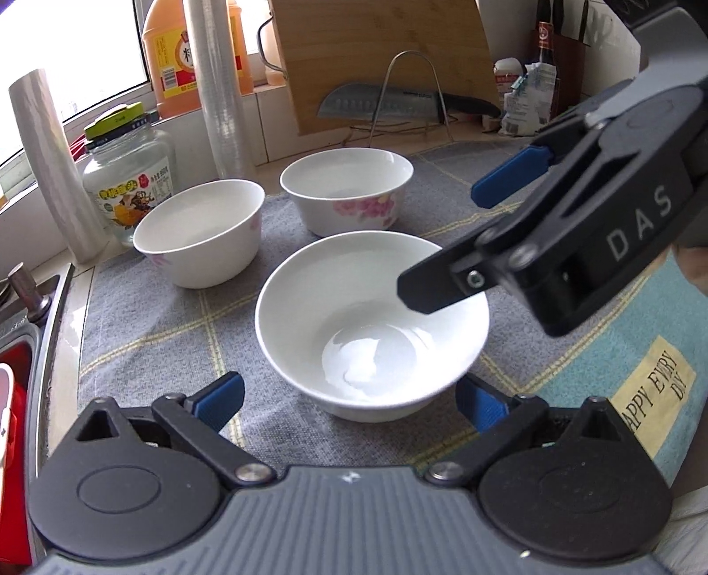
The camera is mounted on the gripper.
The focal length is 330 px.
1. Say the depth of the green lid seen at (x=115, y=121). [cm] Leave out the unit.
22.6
2. Give me the range from the camera to the orange oil jug seen at (x=177, y=58). [cm] Leave out the unit.
28.9
3. i need the depth for the surface at (x=536, y=287)
[cm] Leave out the unit.
6.4
4. Estimate the real-world distance between the grey checked mat seen at (x=146, y=319) and the orange oil jug seen at (x=177, y=58). [cm] Leave out the unit.
33.0
